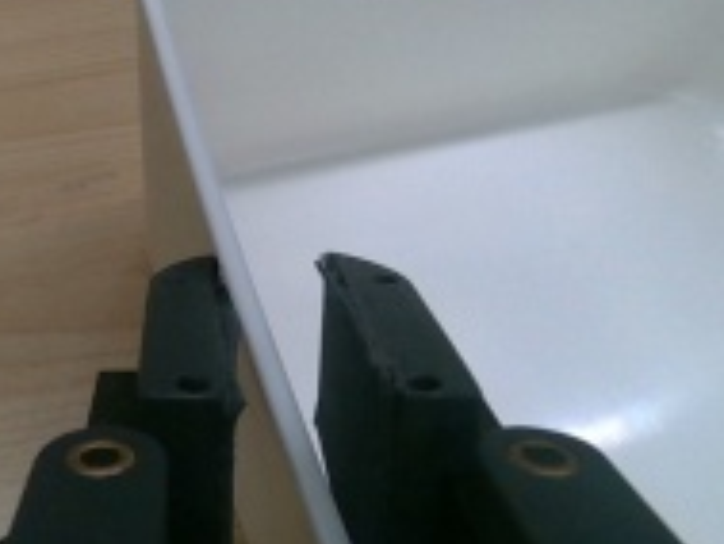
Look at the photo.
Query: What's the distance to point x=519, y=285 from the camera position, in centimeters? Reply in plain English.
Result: The z-distance from the camera to point x=519, y=285 is 22.2 cm.
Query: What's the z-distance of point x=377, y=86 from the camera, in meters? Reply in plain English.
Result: In camera coordinates, point x=377, y=86 has a depth of 0.221 m.
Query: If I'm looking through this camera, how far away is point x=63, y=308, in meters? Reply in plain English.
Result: From the lens, point x=63, y=308 is about 0.186 m away.
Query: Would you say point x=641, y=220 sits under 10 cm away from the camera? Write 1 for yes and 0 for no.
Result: 0
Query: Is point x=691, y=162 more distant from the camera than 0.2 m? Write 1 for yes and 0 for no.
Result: 1
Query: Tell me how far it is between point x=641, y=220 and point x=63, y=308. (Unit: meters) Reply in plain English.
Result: distance from point x=641, y=220 to point x=63, y=308 is roughly 0.153 m
